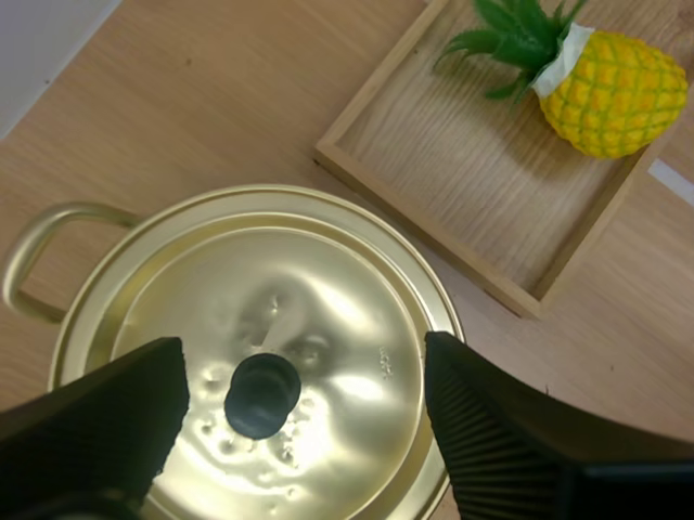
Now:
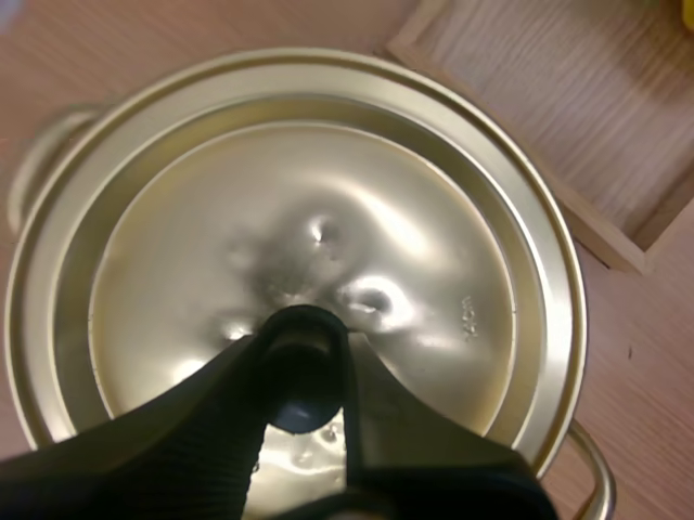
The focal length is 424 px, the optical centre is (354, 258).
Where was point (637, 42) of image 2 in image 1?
[516, 136]
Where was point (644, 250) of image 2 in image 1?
[539, 300]
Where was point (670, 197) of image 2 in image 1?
[560, 255]
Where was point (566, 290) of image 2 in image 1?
[448, 329]
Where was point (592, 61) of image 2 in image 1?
[483, 150]
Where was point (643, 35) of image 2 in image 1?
[520, 131]
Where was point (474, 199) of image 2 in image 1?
[374, 260]
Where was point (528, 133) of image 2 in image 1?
[437, 207]
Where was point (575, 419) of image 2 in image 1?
hidden
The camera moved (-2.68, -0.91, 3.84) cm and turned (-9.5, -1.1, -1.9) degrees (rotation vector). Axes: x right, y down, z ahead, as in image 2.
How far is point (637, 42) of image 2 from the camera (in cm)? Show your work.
Match in image 1: (516, 136)
Lens distortion: small
Corrected for the turn = (516, 136) rotated by (9.5, 1.1, 1.9) degrees = (542, 60)
Shift in x = 542 - 637 = -95 px
Pixels from centre = 542 - 354 = 188 px
Depth = (focal length * move right - pixels from centre * move ahead) / shift = (424 * (-2.68) - 188 * 3.84) / (-95) = (-1136.32 - 721.92) / (-95) = -1858.24 / (-95) = 19.6 cm
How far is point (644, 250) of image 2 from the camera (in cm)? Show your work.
Match in image 1: (539, 300)
Lens distortion: small
Corrected for the turn = (539, 300) rotated by (9.5, 1.1, 1.9) degrees = (548, 236)
Shift in x = 548 - 644 = -96 px
Pixels from centre = 548 - 354 = 194 px
Depth = (focal length * move right - pixels from centre * move ahead) / shift = (424 * (-2.68) - 194 * 3.84) / (-96) = (-1136.32 - 744.96) / (-96) = -1881.28 / (-96) = 19.6 cm
